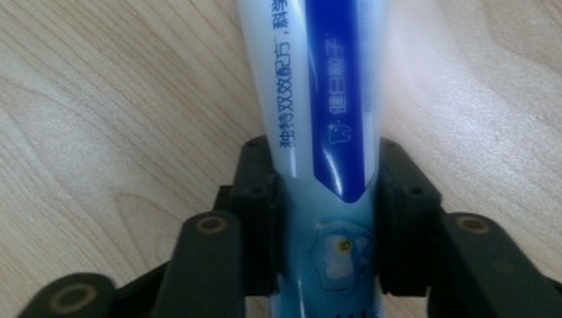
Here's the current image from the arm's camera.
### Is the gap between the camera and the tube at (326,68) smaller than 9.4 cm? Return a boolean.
true

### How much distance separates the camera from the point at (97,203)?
12.6 cm

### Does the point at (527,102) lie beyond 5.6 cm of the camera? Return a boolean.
true

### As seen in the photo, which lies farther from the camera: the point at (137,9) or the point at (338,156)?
the point at (137,9)

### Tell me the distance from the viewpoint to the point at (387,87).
11.2 cm

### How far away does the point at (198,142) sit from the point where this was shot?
12.0 cm

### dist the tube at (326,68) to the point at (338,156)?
1.8 cm

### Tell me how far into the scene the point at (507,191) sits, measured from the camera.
11.4 cm

